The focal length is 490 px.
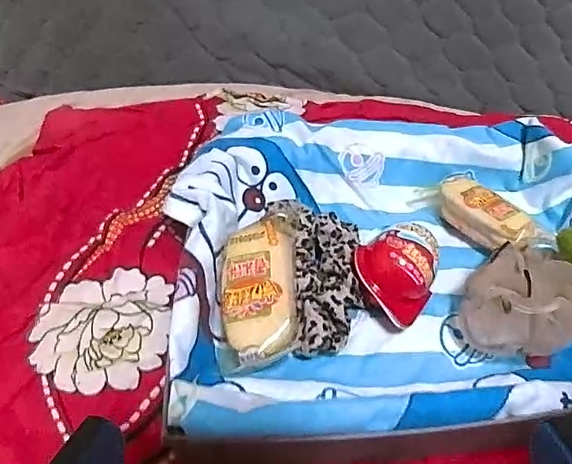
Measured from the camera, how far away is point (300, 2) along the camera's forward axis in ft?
1.760

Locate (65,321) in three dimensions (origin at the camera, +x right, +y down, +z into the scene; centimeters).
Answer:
(-13.3, 5.1, 26.8)

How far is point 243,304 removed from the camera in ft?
0.828

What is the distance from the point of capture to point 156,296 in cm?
29.1

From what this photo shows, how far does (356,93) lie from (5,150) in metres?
0.413

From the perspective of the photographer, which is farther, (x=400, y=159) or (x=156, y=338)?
(x=400, y=159)

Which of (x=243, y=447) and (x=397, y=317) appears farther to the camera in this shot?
(x=397, y=317)

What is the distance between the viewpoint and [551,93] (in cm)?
57.2

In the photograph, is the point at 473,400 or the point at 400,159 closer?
the point at 473,400

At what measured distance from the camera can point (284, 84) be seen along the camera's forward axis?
58.4 cm

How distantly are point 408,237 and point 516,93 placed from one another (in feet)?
1.397

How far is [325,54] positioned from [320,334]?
0.414m

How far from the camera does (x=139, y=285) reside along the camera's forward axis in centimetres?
29.7

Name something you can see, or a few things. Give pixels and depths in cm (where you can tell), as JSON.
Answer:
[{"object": "leopard scrunchie", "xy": [328, 280], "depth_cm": 28.2}, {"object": "striped cloth", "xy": [403, 394]}]

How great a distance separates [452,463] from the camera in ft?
0.692

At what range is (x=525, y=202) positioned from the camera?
37.5cm

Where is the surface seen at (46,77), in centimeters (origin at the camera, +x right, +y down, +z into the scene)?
(-32.1, -21.1, 57.3)

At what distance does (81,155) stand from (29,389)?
0.835ft
